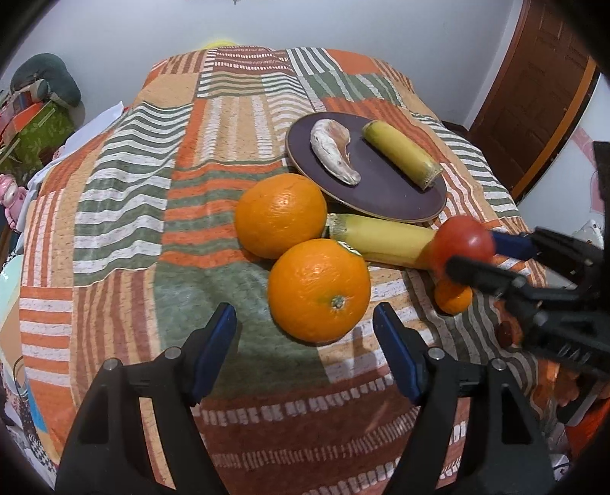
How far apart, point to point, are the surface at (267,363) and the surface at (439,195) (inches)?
Approx. 9.6 inches
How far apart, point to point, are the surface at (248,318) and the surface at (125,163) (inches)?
Approx. 8.6 inches
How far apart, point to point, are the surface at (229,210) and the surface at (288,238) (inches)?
Approx. 2.9 inches
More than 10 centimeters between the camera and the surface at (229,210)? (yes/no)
Yes
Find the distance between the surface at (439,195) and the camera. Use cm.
Approx. 23.6 centimeters
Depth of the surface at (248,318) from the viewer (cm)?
Approx. 14.6 centimeters
